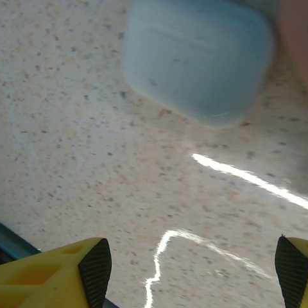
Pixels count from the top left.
1. Distance the end effector must still advance to draw level with the pale blue case located at column 198, row 57? Reply in plain English.
1.0 inches from the fingertips.
2. From the wrist camera's point of view, how high or low is the pale blue case located at column 198, row 57 relative to the gripper's aim? Reply in plain English.
2.5 inches up.
